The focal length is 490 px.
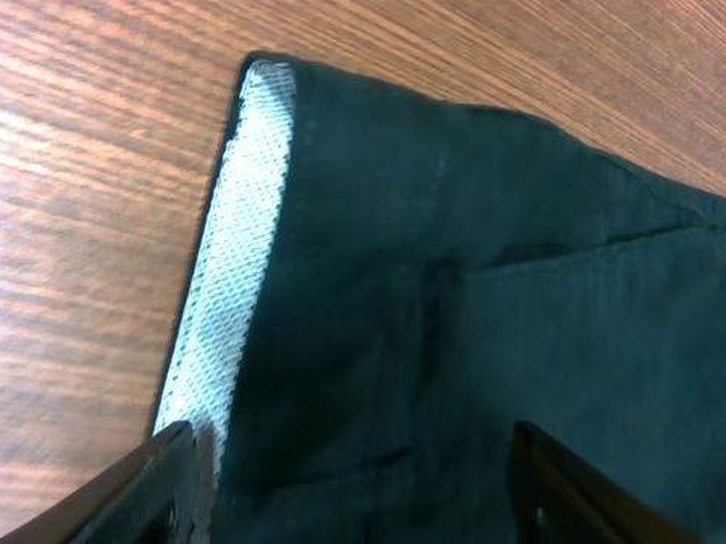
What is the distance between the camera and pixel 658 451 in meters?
0.176

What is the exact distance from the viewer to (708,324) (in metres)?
0.193

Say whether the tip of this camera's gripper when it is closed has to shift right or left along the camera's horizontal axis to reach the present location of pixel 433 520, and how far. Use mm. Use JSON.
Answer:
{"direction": "right", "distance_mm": 21}

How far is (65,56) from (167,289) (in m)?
0.055

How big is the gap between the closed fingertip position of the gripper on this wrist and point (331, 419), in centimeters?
2.7

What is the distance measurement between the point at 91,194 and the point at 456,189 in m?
0.091

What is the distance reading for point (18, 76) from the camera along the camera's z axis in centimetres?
10.2

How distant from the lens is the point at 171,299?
112mm

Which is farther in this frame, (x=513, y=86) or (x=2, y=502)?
(x=513, y=86)

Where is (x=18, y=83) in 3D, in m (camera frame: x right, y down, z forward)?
(-0.072, -0.040, 0.102)

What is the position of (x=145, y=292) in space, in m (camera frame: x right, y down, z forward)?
(-0.049, 0.005, 0.110)

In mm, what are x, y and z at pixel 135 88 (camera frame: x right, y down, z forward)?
(-52, -42, 111)

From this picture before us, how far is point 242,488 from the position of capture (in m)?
0.111

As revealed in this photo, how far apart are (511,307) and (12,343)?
12.7 cm

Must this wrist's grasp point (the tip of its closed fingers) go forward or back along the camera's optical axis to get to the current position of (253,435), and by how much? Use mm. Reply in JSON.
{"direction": "forward", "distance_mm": 18}

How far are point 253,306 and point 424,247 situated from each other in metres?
0.050

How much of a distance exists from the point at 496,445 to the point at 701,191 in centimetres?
14.2

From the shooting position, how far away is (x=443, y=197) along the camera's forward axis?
0.136 metres

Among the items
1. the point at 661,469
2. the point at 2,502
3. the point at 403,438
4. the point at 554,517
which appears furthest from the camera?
the point at 661,469

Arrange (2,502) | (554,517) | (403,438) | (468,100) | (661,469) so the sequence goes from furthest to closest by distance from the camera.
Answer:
(661,469), (468,100), (403,438), (2,502), (554,517)

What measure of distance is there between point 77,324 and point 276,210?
0.049 metres

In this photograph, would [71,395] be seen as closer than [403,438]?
Yes

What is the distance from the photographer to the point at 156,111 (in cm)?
11.3

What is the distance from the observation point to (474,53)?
6.08 inches

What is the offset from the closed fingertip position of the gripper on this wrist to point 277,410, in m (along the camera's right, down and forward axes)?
(-0.018, -0.001, 0.021)

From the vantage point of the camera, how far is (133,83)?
111 mm
